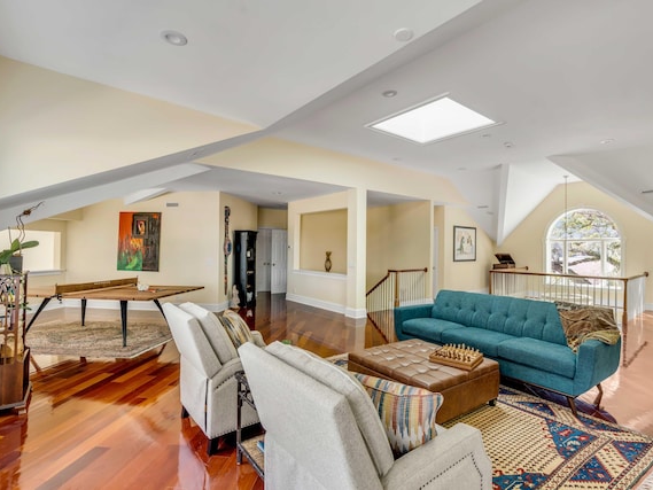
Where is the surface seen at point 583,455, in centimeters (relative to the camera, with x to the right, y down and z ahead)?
(174, 142, 220)

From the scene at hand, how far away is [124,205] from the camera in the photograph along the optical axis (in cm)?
729

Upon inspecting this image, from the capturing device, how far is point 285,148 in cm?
547

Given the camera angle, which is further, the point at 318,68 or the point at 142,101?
the point at 142,101

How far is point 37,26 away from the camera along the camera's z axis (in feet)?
7.32

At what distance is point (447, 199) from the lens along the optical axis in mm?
8137

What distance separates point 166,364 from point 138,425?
4.50 feet

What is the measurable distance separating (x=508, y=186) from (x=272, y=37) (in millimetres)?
6985

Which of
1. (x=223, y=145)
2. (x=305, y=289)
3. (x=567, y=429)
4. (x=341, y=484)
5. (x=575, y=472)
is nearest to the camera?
(x=341, y=484)

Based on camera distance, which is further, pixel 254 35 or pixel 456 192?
pixel 456 192

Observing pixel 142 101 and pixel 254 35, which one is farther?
pixel 142 101

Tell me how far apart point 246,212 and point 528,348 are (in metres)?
7.09

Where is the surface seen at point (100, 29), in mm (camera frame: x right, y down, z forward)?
(-1470, -1406, 2177)

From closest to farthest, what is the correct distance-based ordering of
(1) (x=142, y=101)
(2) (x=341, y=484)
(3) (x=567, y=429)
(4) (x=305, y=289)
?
(2) (x=341, y=484) < (3) (x=567, y=429) < (1) (x=142, y=101) < (4) (x=305, y=289)

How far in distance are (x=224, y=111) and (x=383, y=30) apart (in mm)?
1920

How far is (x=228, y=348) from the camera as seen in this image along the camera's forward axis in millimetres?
2386

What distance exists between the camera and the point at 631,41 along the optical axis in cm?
265

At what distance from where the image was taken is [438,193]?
26.2 ft

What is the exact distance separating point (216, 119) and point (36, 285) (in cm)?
600

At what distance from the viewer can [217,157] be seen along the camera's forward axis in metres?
4.78

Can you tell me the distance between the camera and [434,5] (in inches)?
74.1

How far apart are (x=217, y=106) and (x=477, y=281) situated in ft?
28.5

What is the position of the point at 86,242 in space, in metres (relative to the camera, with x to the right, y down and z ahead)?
(-5.19, -0.05, 7.26)
